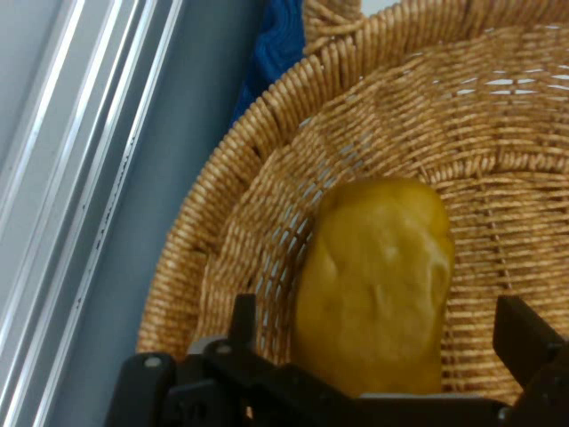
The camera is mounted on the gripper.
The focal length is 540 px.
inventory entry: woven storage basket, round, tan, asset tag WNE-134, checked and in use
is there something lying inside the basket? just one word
yes
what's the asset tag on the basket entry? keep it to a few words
it's WNE-134
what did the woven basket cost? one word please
unknown
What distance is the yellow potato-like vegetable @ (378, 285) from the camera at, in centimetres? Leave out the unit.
18.1
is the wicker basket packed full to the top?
no, it's mostly empty
